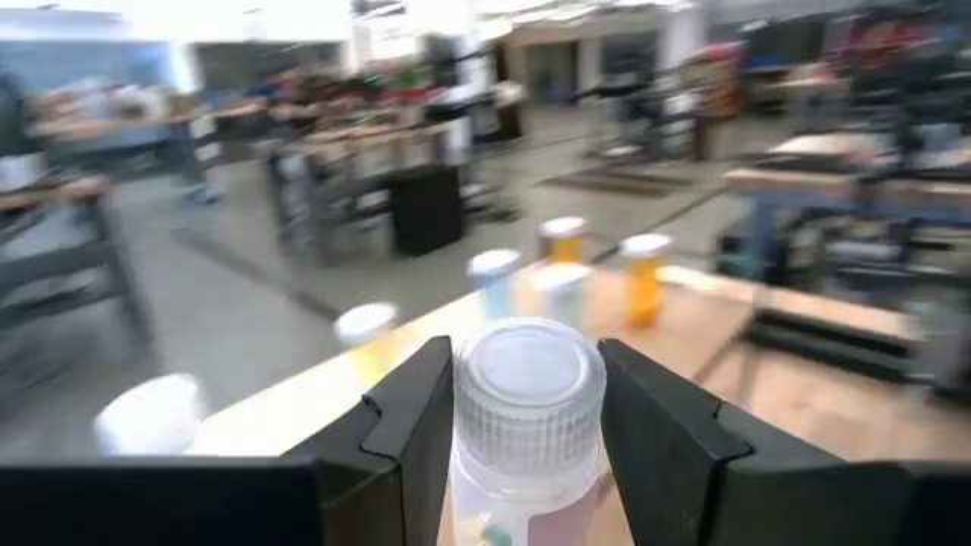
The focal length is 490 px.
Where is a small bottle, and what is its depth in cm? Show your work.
Location: (642, 247)
Opposite edges: (633, 327), (648, 234)
Span in the image = √((648 - 633)² + (327 - 234)²) = 94 px
Real span ≈ 6.7 cm
Depth = focal length · real span / span in the image = 490 · 6.7 / 94 = 34.9 cm
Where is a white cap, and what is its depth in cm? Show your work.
Location: (531, 373)
Opposite edges: (531, 319), (531, 472)
Span in the image = 472 - 319 = 153 px
Real span ≈ 3.1 cm
Depth = focal length · real span / span in the image = 490 · 3.1 / 153 = 9.9 cm
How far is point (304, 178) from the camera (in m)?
3.242
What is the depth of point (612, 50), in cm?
515.7
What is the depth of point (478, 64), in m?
4.471
